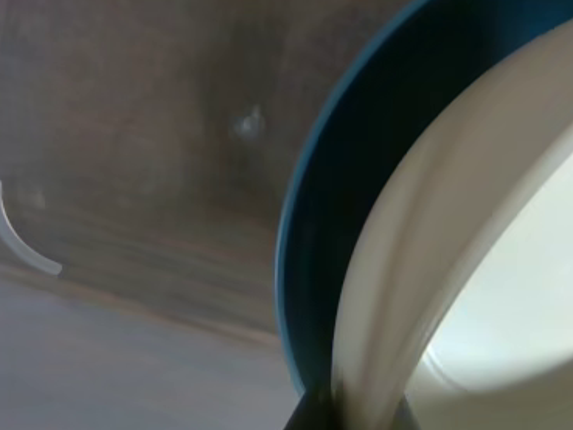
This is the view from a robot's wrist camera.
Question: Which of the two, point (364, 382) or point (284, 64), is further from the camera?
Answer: point (284, 64)

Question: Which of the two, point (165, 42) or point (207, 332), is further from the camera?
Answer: point (207, 332)

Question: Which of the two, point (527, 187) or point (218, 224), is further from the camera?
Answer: point (218, 224)

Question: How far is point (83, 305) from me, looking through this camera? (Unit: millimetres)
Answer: around 200 millimetres

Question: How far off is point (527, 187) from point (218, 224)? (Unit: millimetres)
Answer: around 140 millimetres

